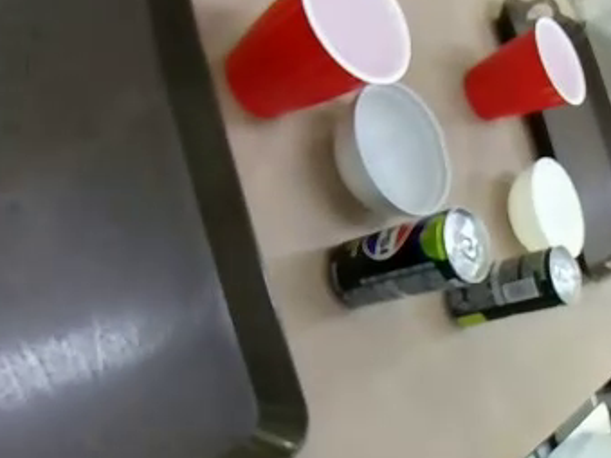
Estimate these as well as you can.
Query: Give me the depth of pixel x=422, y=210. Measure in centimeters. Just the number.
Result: 55.2
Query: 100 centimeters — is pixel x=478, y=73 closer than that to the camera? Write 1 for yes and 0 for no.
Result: 1
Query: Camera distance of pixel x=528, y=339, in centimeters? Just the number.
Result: 77.4
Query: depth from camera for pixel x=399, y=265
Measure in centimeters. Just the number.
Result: 46.4
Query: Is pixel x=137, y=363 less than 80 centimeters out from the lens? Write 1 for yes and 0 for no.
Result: 1
